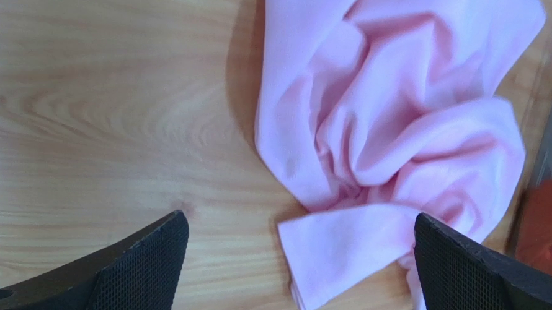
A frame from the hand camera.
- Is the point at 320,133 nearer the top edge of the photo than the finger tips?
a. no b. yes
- b
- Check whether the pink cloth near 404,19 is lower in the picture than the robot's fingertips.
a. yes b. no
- b
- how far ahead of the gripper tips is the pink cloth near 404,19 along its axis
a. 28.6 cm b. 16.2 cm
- b
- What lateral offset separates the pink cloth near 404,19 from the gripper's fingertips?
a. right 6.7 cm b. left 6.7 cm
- a
